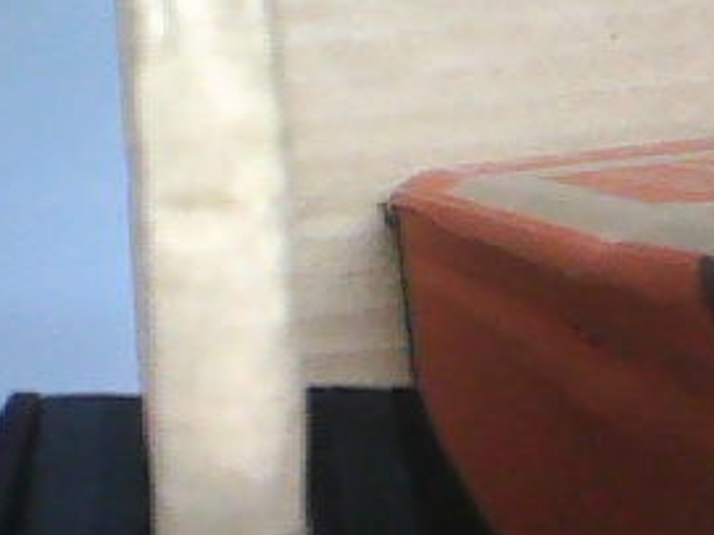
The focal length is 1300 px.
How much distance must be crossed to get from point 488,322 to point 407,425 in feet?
0.362

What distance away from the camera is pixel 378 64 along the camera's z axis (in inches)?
10.15

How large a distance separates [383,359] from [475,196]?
0.171 feet

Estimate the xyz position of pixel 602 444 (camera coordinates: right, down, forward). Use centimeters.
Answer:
(3.0, 2.2, 17.4)

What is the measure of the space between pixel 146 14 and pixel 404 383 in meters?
0.178

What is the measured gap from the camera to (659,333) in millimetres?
154

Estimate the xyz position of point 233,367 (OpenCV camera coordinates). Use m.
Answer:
(-0.008, 0.006, 0.085)

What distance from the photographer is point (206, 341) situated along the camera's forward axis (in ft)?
0.277

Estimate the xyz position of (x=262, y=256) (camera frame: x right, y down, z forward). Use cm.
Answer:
(-0.6, -0.1, 8.5)

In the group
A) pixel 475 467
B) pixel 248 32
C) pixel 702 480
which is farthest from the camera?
pixel 475 467

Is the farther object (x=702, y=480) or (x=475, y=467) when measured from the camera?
(x=475, y=467)

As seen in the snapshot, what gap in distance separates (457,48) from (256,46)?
17.9 cm

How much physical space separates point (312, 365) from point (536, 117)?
6.6 centimetres

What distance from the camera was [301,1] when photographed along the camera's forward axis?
25.8 cm

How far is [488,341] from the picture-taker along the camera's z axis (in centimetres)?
21.2

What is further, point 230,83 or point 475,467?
point 475,467

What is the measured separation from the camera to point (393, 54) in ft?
0.846

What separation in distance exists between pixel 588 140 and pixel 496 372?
0.067 metres

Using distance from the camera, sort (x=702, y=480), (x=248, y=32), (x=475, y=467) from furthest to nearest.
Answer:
(x=475, y=467), (x=702, y=480), (x=248, y=32)

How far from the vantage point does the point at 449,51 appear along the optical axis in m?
0.258

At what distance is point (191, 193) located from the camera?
0.084m

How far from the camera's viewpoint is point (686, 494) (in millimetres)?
155

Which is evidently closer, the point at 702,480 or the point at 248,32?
the point at 248,32
